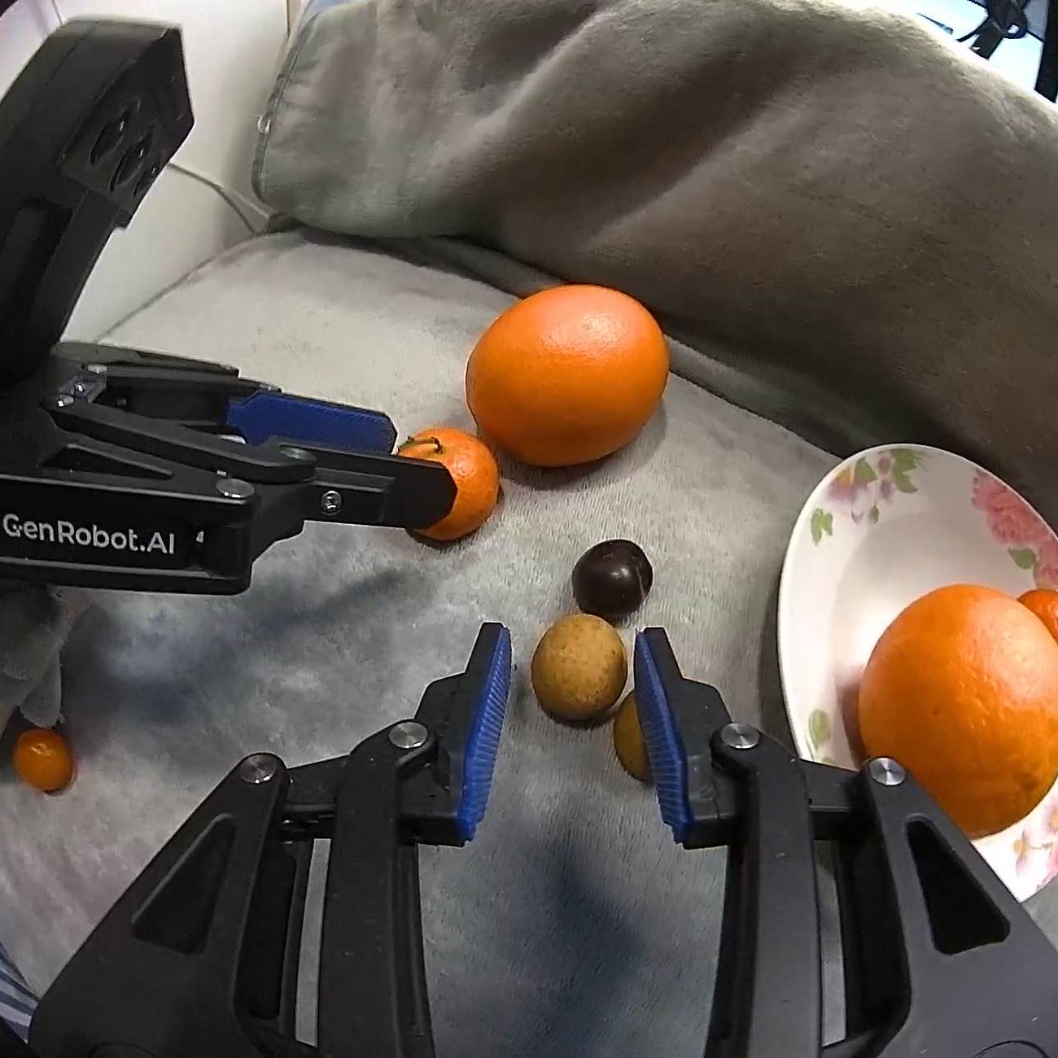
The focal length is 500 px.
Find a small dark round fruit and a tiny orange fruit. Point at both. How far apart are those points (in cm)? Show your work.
Small dark round fruit: pixel (614, 574), depth ~ 14.3 cm
Tiny orange fruit: pixel (474, 468), depth ~ 15.3 cm
Offset across the image ~ 5.3 cm
Depth offset = 15.3 - 14.3 = 1.0 cm
Straight-line distance = sqrt(offset across the image**2 + depth offset**2) = sqrt(5.3**2 + 1.0**2) = 5.4 cm
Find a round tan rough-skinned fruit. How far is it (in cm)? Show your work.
Position in the image: (578, 666)
Opposite edges: (578, 614), (578, 720)
Apparent size = 720 - 614 = 106 px
Actual size ~ 2.8 cm
Depth = focal length * actual size / apparent size = 500 * 2.8 / 106 = 13.2 cm
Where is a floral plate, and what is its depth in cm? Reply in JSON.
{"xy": [898, 523], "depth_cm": 16.3}
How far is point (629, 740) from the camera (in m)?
0.117
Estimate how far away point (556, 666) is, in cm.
12.3
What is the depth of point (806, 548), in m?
0.140
